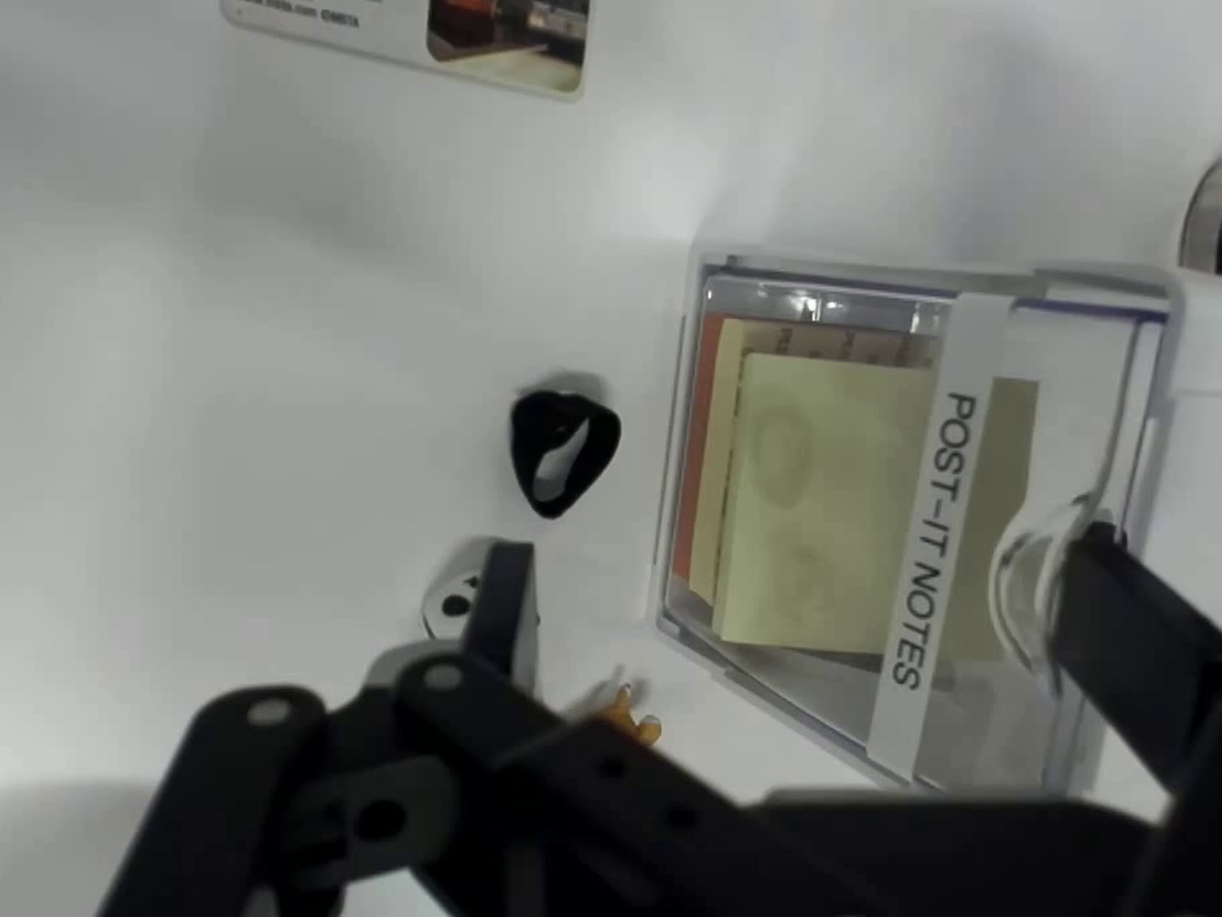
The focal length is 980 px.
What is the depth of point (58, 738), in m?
0.210
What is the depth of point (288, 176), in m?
0.208
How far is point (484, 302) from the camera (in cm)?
23.9
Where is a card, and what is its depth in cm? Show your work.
Pixel: (482, 18)
Edge pixels: (244, 26), (587, 26)
Apparent span = 587 - 244 = 343 px
Real span ~ 7.9 cm
Distance = focal length * real span / apparent span = 980 * 7.9 / 343 = 22.6 cm
